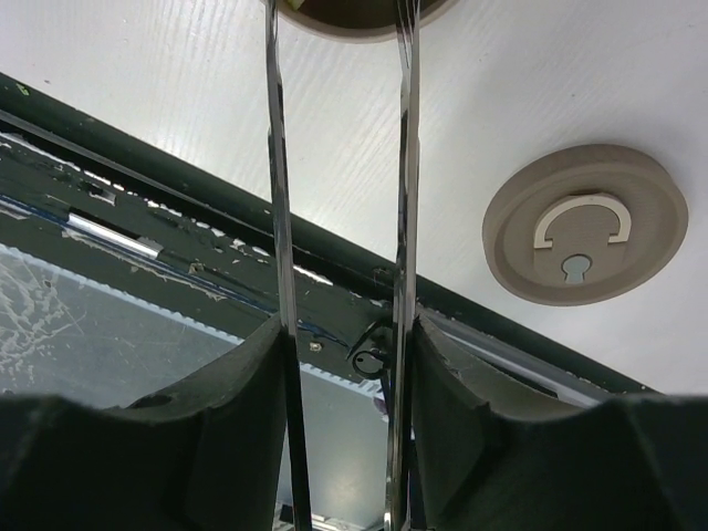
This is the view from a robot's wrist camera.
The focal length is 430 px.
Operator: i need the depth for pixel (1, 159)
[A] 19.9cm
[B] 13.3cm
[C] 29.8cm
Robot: [C] 29.8cm
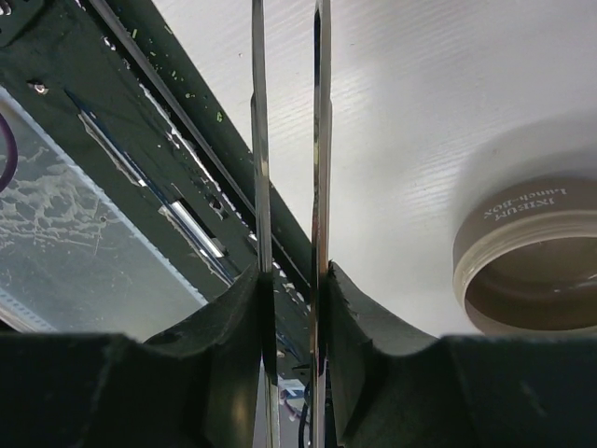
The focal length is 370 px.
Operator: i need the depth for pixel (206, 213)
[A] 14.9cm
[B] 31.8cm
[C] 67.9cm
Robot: [B] 31.8cm
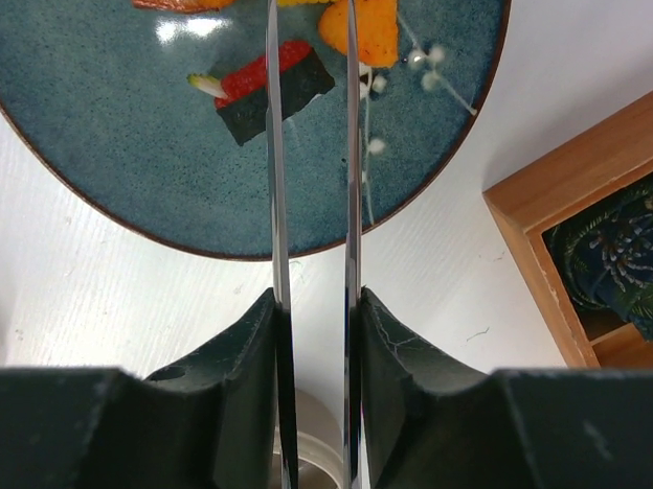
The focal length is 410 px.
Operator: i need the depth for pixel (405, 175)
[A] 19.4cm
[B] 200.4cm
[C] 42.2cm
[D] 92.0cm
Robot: [A] 19.4cm
